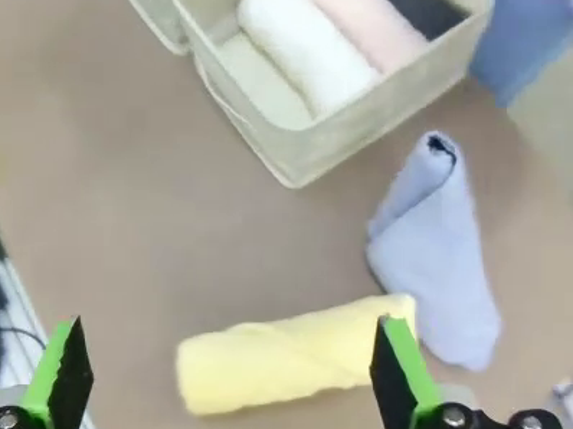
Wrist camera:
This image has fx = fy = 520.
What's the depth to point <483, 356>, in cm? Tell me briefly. Point <483, 356> appears at a camera distance of 50.3 cm.
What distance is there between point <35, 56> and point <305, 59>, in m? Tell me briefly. Point <305, 59> lies at a distance from point <35, 56> of about 0.371 m.
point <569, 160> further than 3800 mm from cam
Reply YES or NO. NO.
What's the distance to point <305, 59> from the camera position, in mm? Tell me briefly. The z-distance from the camera to point <305, 59> is 533 mm.
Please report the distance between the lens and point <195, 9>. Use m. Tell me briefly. The distance from the camera to point <195, 9> is 0.535 m.
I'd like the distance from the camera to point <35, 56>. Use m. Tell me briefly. Looking through the camera, point <35, 56> is about 0.621 m away.
